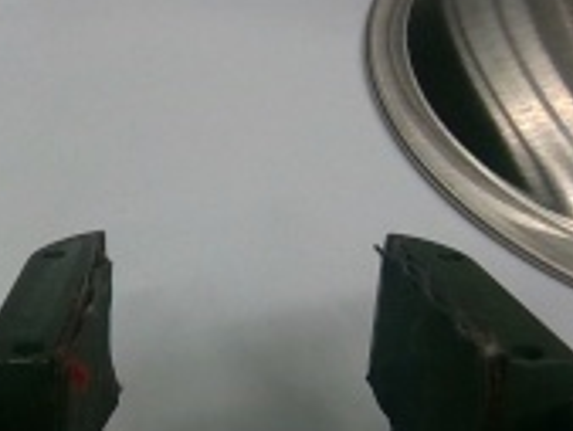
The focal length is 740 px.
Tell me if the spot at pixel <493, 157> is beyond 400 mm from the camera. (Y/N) N.
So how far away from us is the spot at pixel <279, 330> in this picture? About 13.1 cm.
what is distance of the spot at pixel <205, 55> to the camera About 17.9 cm.
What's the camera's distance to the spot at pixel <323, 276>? About 13.9 cm.
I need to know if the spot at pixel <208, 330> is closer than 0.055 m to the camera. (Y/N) N.
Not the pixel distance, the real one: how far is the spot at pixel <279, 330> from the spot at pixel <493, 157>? About 5.8 cm.
